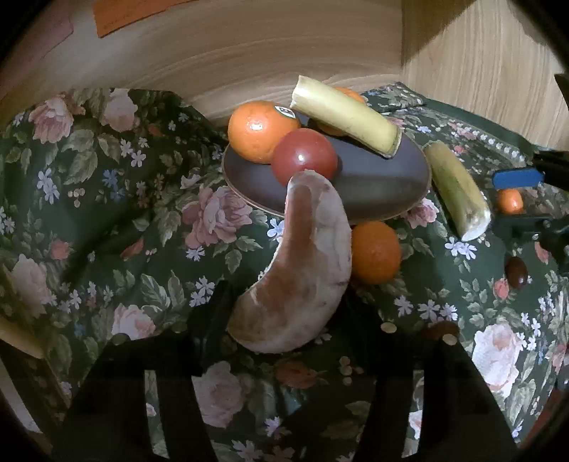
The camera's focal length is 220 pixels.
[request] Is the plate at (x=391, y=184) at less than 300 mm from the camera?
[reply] Yes.
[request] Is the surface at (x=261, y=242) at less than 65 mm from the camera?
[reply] No.
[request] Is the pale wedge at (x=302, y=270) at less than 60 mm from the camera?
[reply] No.
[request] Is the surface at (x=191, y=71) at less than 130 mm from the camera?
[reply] No.
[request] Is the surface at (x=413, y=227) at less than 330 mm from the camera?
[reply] Yes.
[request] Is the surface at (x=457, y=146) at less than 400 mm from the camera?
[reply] Yes.
